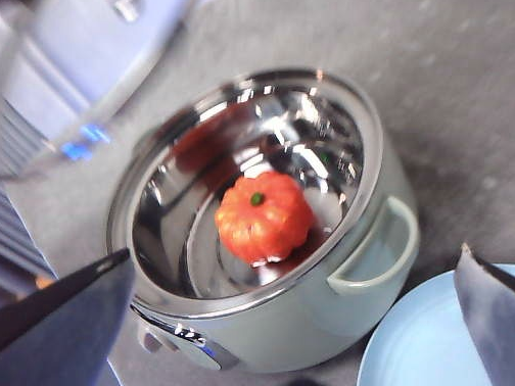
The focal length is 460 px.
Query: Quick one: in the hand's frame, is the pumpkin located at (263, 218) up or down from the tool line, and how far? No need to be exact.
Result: Down 9 cm.
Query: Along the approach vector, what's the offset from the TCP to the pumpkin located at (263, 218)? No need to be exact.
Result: 21 cm.
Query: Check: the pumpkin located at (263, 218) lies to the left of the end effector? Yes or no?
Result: Yes.
